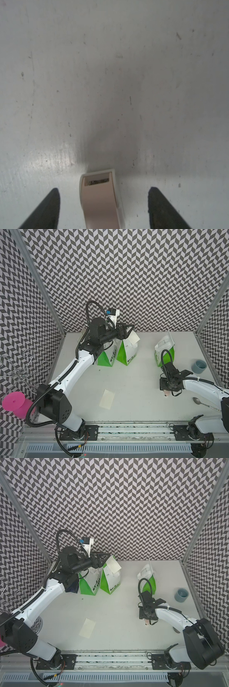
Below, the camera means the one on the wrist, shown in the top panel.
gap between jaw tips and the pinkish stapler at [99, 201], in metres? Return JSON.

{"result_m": 0.006}

